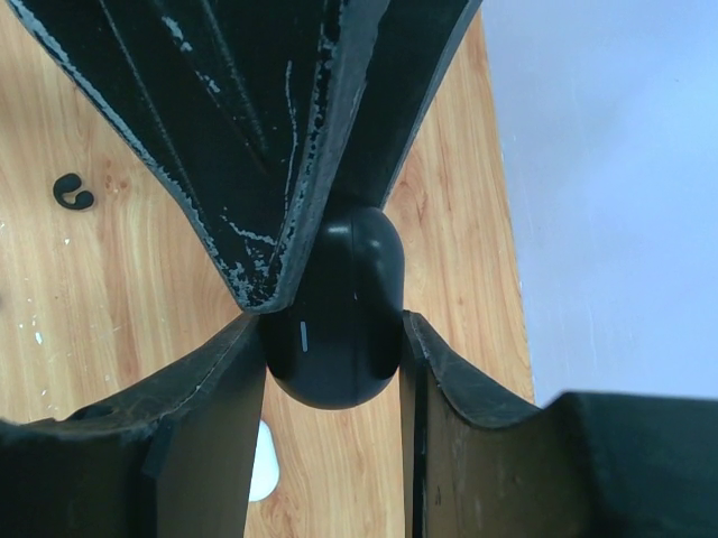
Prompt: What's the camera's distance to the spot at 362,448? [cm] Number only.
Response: 45.9

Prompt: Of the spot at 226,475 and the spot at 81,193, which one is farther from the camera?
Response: spot at 81,193

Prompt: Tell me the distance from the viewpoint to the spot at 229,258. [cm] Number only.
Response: 9.9

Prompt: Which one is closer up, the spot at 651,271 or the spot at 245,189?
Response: spot at 245,189

